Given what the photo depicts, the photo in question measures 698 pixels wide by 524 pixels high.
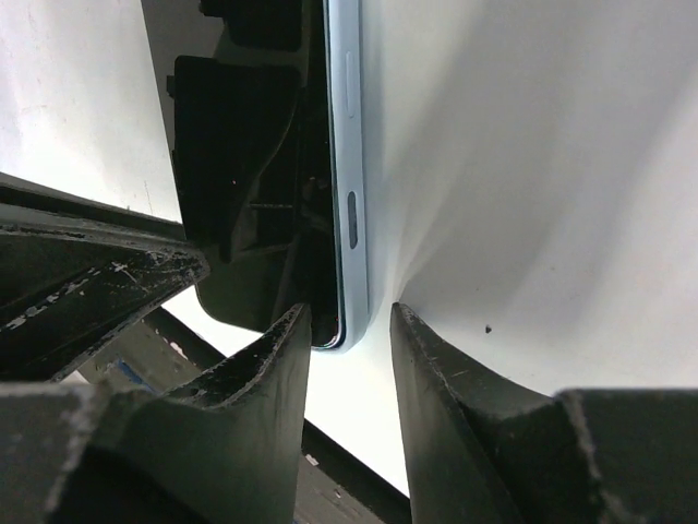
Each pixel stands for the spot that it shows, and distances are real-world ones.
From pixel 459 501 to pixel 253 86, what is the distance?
0.125 metres

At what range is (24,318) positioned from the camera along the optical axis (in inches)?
5.09

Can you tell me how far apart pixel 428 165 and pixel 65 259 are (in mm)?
114

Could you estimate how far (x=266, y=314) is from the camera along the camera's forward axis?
0.559 ft

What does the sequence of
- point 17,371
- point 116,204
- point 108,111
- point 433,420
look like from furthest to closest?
point 116,204
point 108,111
point 17,371
point 433,420

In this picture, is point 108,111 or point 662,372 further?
point 108,111

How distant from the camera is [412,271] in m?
0.143

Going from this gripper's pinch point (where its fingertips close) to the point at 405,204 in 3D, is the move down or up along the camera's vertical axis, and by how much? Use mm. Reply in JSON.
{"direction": "up", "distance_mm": 34}

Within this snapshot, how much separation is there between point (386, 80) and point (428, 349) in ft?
0.257

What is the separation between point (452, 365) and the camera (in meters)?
0.089

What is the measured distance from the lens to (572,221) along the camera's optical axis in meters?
0.110

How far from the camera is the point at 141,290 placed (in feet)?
0.492

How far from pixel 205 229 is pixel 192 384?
3.91 inches

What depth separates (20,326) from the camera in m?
0.129

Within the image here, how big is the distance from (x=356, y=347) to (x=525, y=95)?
0.108 metres

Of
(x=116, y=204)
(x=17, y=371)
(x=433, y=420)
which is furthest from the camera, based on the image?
(x=116, y=204)

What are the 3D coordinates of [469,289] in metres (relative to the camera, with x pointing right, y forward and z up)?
(0.037, 0.133, -0.010)

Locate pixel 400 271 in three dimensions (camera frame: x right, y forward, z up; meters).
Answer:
(0.017, 0.146, -0.004)

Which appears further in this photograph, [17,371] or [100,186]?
[100,186]

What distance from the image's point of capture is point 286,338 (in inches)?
4.22

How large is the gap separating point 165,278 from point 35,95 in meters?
0.177

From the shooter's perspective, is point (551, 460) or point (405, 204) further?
point (405, 204)

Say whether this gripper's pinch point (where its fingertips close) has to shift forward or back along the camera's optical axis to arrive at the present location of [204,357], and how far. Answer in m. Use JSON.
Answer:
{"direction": "forward", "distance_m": 0.089}

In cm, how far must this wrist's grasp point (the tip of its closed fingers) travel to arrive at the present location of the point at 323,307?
0.9

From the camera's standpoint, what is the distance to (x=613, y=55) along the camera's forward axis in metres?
0.094

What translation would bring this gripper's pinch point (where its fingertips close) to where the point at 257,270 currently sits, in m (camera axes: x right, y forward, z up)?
(-0.034, 0.014, 0.012)

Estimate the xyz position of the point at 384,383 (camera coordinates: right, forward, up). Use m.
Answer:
(0.014, 0.169, -0.050)
